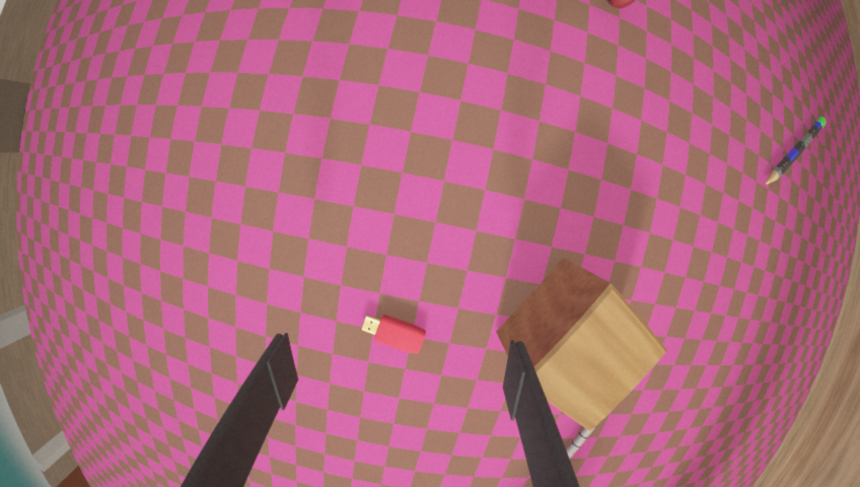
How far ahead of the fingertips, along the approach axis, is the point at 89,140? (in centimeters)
That'd be 5.8 centimeters.
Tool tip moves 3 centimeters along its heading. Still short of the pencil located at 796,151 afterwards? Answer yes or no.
Yes
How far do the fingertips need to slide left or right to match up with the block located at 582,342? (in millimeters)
For the block located at 582,342: 66 millimeters to the right.
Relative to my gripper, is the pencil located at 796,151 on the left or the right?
Right!
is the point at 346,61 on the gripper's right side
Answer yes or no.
No
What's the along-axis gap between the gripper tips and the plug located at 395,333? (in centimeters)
3.7 centimeters.
